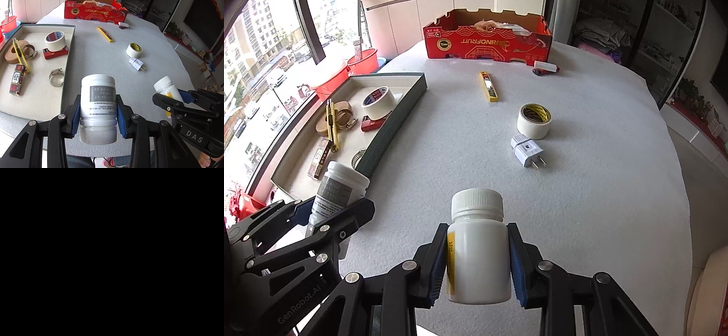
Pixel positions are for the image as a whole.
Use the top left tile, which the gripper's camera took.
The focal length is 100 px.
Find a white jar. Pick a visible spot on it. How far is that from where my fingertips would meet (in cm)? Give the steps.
Where the fingertips would meet: at (97, 98), depth ~ 13.1 cm
White jar: at (97, 104), depth ~ 8.8 cm
Forward = object depth - fingertip depth = 8.8 - 13.1 = -4.3 cm
Right of the fingertips ~ 0.0 cm
Down from the fingertips ~ -0.5 cm
Total distance = sqrt(forward**2 + right**2 + down**2) = sqrt((-4.3)**2 + 0.0**2 + (-0.5)**2) = 4.3 cm
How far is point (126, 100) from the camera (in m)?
0.215
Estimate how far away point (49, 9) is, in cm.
104.2
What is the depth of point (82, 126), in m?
0.084
